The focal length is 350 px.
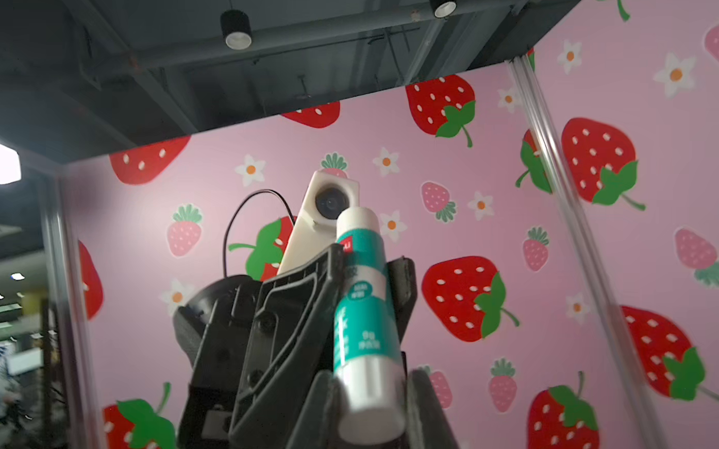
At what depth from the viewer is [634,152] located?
0.604 metres

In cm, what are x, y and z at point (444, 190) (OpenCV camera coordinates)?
(18.5, -7.2, 74.6)

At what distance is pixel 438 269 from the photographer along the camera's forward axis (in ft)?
2.378

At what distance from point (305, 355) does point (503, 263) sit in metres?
0.709

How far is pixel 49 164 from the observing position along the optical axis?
605mm

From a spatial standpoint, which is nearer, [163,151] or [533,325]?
[163,151]

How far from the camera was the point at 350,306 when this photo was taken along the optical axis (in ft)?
0.341

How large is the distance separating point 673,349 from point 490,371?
33.2cm

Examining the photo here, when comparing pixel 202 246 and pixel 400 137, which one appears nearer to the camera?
pixel 202 246

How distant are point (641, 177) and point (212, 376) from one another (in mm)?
746

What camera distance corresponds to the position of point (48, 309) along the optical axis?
0.592 m

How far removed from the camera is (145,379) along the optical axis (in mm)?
639

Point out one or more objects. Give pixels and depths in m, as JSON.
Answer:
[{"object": "smooth white cylindrical glue stick", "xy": [364, 322], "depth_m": 0.098}]

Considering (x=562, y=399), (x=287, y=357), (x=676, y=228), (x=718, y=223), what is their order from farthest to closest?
1. (x=562, y=399)
2. (x=676, y=228)
3. (x=718, y=223)
4. (x=287, y=357)

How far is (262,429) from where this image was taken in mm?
129

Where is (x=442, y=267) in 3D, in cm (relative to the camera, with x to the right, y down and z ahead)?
(17.5, 8.1, 72.6)

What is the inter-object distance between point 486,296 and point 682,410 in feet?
1.299

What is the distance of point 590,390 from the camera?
0.736 m
